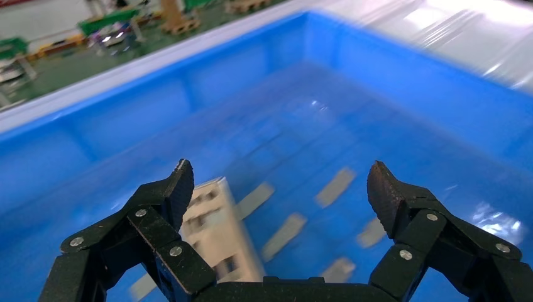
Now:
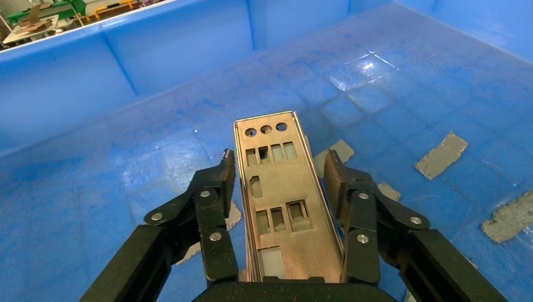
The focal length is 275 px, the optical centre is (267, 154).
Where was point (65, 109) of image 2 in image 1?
[26, 180]
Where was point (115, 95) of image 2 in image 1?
[73, 162]
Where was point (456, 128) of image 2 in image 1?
[346, 164]
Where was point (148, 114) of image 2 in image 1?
[104, 175]
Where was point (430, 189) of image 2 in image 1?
[326, 214]
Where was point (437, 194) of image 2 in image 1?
[331, 217]
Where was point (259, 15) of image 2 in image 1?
[194, 84]
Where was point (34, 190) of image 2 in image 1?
out of view
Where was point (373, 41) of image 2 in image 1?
[288, 96]
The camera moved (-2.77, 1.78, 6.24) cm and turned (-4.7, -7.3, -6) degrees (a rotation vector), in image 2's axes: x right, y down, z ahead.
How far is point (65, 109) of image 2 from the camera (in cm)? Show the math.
Match in image 1: (26, 180)
Lens distortion: small
Corrected for the turn = (26, 180) rotated by (4.7, 7.3, 6) degrees = (82, 135)
Shift in y = 135 - 109 = 26 px
Pixels from centre = 135 - 154 = -19 px
Depth = (focal length * move down - pixels from centre * move ahead) / shift = (275 * 1.78 - (-19) * 6.24) / 26 = (489.5 - (-118.56)) / 26 = 608.06 / 26 = 23.4 cm
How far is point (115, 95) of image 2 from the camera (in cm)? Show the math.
Match in image 1: (73, 162)
Lens distortion: small
Corrected for the turn = (73, 162) rotated by (4.7, 7.3, 6) degrees = (122, 123)
Shift in y = 123 - 95 = 28 px
Pixels from centre = 123 - 154 = -31 px
Depth = (focal length * move down - pixels from centre * move ahead) / shift = (275 * 1.78 - (-31) * 6.24) / 28 = (489.5 - (-193.44)) / 28 = 682.94 / 28 = 24.4 cm
